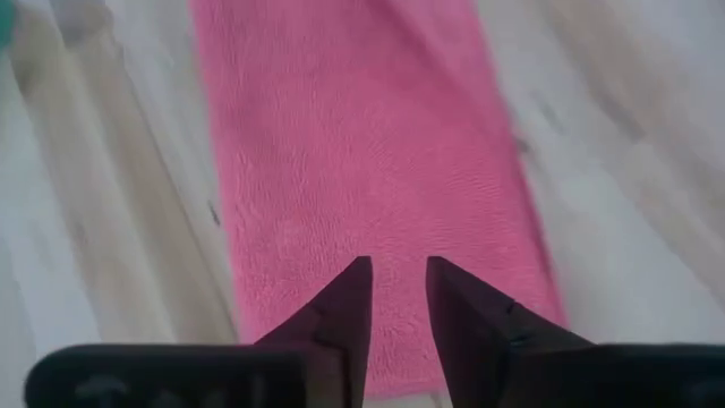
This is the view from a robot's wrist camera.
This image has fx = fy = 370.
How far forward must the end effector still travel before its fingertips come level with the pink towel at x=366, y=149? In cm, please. 9.9cm.
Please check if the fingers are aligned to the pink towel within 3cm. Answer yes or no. Yes.
